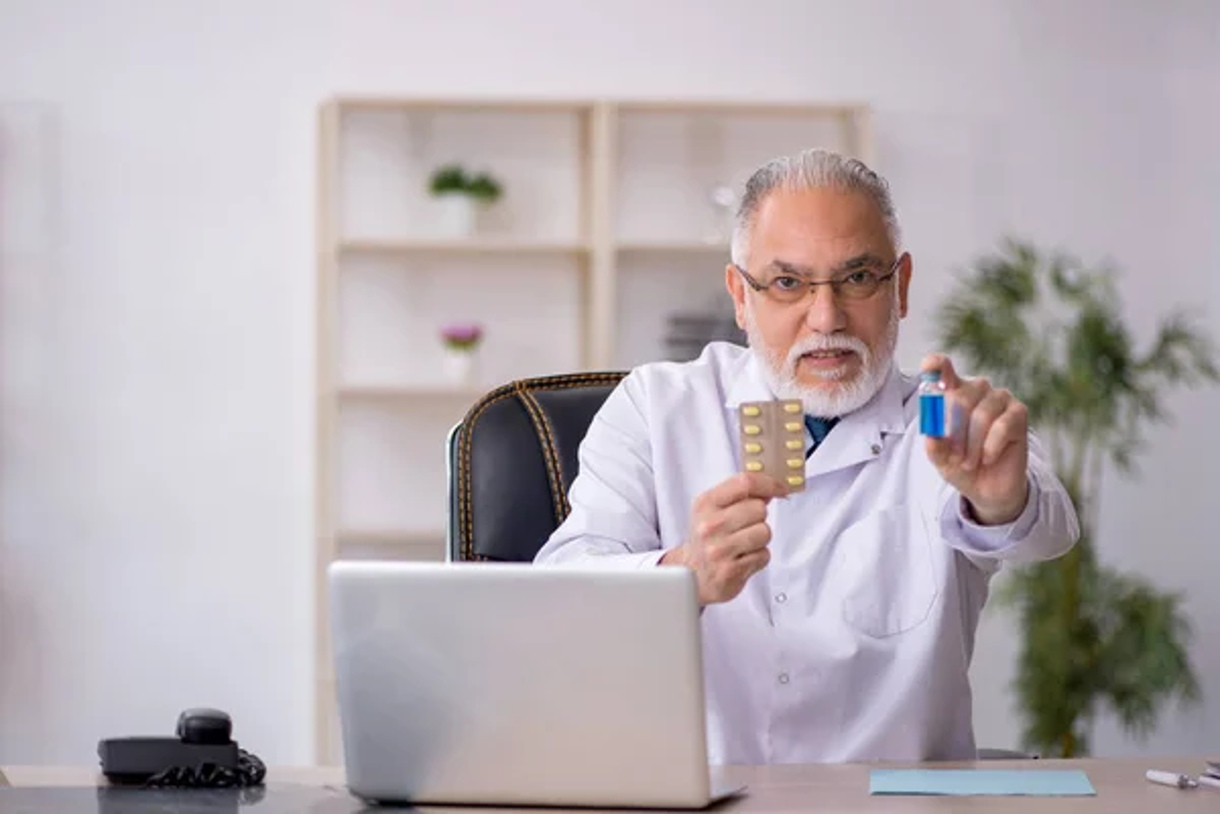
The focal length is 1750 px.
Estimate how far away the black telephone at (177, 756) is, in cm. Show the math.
Opposite edges: (99, 760), (262, 761)
Real span across the view ≈ 16.0 cm
Apparent span = √((262 − 99)² + (761 − 760)²) = 163 px
Depth = focal length × real span ÷ apparent span = 1750 × 16.0 ÷ 163 = 171.8 cm
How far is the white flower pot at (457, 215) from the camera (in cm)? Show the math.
Opposite edges: (459, 193), (459, 237)
Real span across the view ≈ 11.7 cm
Apparent span = 237 − 193 = 44 px
Depth = focal length × real span ÷ apparent span = 1750 × 11.7 ÷ 44 = 465.3 cm
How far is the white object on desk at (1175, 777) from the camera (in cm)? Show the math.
Opposite edges: (1144, 774), (1198, 784)
Real span across the view ≈ 5.1 cm
Apparent span = √((1198 − 1144)² + (784 − 774)²) = 55 px
Depth = focal length × real span ÷ apparent span = 1750 × 5.1 ÷ 55 = 162.3 cm
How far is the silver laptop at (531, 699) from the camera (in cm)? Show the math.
Opposite edges: (336, 681), (702, 689)
Real span across the view ≈ 30.8 cm
Apparent span = √((702 − 336)² + (689 − 681)²) = 366 px
Depth = focal length × real span ÷ apparent span = 1750 × 30.8 ÷ 366 = 147.3 cm
